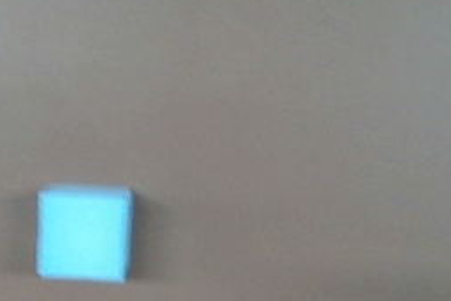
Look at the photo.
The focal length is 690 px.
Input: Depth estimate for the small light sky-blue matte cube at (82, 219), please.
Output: 480 mm
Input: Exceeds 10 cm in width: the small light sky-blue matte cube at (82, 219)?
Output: No
